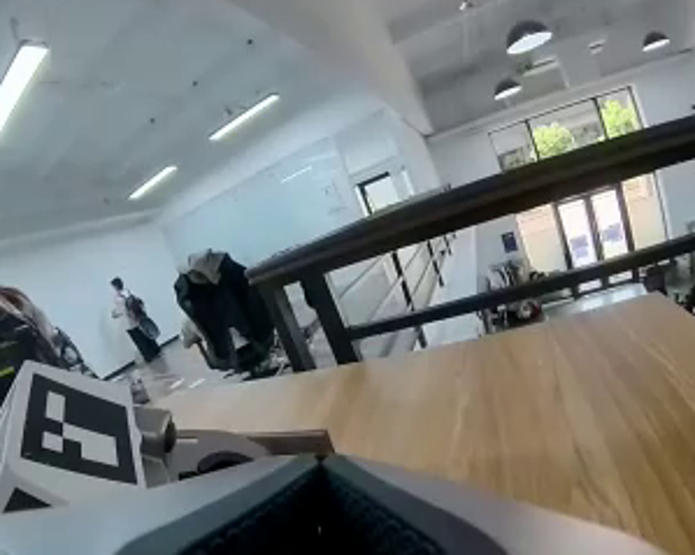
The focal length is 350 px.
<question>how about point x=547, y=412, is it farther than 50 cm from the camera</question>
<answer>no</answer>
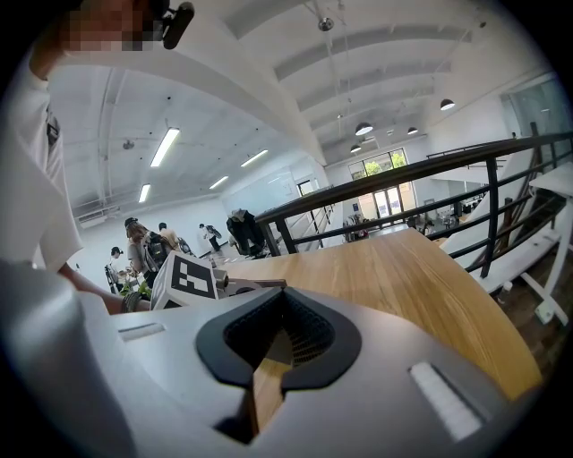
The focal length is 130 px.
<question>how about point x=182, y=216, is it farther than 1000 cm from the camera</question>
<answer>no</answer>
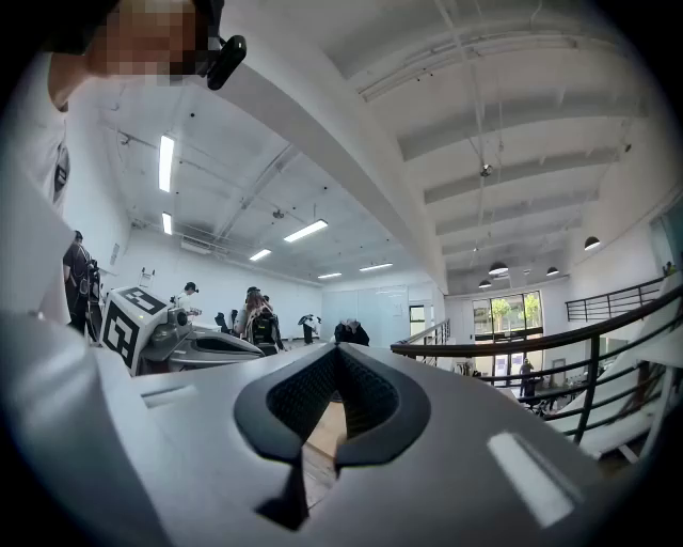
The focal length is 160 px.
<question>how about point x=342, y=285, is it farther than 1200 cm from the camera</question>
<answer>no</answer>
